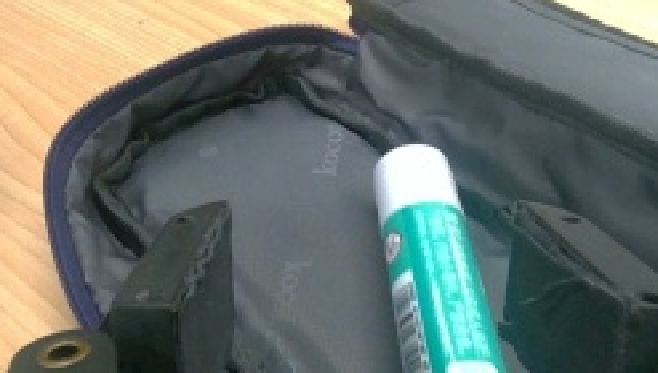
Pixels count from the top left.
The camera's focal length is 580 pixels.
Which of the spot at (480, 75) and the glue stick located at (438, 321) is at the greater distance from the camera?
The spot at (480, 75).
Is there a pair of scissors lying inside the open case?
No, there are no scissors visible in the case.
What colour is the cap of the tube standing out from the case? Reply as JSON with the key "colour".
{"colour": "white"}
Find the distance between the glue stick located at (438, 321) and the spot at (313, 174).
85 mm.
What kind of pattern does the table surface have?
Wood grain
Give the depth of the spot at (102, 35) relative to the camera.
311 mm.
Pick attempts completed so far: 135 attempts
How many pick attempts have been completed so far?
So far, 135 pick attempts have been completed.
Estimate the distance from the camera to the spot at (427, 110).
219 mm.
